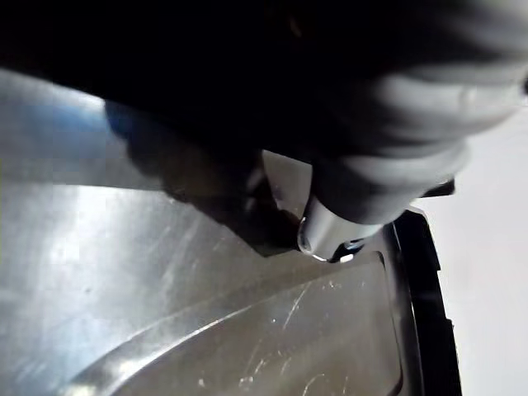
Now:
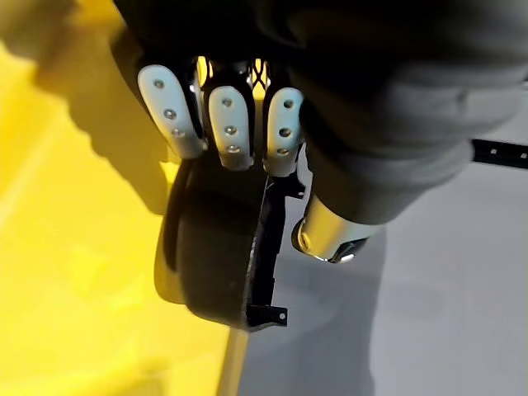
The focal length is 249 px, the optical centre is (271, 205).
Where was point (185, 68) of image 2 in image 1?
moved
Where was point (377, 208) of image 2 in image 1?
on the gripper
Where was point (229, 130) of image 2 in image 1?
moved
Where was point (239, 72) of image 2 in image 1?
moved
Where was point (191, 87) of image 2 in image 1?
moved
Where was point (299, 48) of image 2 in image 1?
on the gripper
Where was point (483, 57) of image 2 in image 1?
on the gripper
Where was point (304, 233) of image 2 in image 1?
on the gripper
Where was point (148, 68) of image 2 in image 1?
moved
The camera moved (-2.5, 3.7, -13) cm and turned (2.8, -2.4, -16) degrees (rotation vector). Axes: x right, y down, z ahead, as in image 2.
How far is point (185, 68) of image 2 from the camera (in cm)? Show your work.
Same point in image 1: it moved, so can't triangulate
Depth: about 8.5 cm
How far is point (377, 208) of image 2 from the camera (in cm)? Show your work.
Same point in image 1: it moves with the camera, so can't triangulate
Depth: about 7.9 cm
